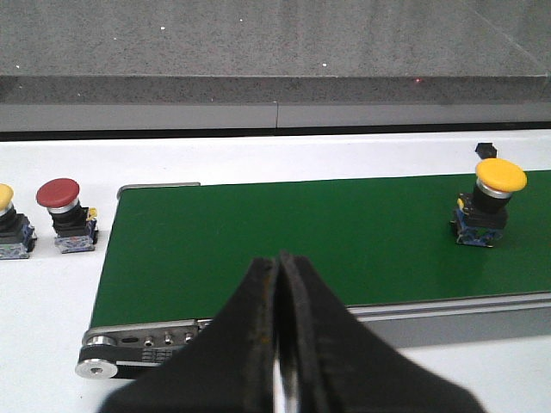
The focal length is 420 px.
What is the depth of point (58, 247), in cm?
43.3
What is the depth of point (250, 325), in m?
0.08
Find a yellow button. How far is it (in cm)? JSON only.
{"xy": [502, 175], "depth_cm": 34.9}
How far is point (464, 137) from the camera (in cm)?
63.1
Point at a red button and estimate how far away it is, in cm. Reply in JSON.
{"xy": [58, 193], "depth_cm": 39.9}
